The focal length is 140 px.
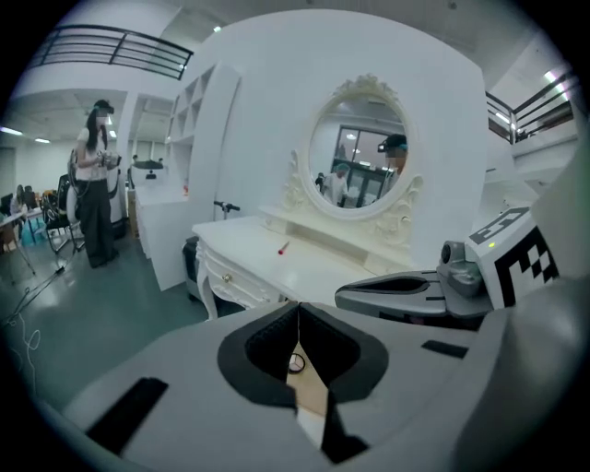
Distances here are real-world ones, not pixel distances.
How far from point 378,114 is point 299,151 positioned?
42.6 cm

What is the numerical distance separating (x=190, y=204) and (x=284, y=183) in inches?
31.35

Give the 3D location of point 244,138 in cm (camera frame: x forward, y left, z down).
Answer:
(84.8, 36.4, -65.6)

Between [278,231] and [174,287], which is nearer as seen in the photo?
[278,231]

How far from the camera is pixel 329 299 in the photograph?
1.058 feet

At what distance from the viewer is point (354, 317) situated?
0.074 metres

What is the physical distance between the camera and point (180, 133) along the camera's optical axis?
90.6cm

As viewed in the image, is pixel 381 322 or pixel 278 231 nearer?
pixel 381 322

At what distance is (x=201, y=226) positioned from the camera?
55.3 centimetres

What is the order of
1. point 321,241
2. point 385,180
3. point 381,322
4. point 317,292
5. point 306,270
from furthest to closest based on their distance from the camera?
1. point 321,241
2. point 385,180
3. point 306,270
4. point 317,292
5. point 381,322

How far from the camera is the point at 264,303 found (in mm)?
408

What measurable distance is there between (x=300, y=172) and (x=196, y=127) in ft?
2.851

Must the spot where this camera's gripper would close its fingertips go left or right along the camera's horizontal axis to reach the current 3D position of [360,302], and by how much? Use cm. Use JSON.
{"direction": "right", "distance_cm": 4.9}

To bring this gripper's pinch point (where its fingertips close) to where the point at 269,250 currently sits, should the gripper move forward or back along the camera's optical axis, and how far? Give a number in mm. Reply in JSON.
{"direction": "forward", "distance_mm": 391}

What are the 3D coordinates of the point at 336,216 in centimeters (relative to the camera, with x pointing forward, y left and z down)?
(62.7, -18.8, -7.0)

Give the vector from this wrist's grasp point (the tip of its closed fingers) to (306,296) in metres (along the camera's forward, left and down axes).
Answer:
(0.208, -0.017, 0.105)

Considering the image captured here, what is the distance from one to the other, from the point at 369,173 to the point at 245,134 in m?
0.856

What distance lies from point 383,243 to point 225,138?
133.0cm

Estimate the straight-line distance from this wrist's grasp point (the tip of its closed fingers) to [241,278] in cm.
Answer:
38.1

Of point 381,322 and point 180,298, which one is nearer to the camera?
point 381,322

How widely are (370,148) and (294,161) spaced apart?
14.66 inches

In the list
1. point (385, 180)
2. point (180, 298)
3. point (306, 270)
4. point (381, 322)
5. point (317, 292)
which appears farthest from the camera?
point (180, 298)

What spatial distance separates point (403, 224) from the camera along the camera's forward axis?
1.625 feet

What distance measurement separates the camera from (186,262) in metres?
0.760

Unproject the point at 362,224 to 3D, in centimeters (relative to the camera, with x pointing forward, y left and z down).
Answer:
(58.6, -29.7, -3.0)

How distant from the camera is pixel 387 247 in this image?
53.8 centimetres

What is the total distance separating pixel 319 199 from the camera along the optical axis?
66.0 centimetres
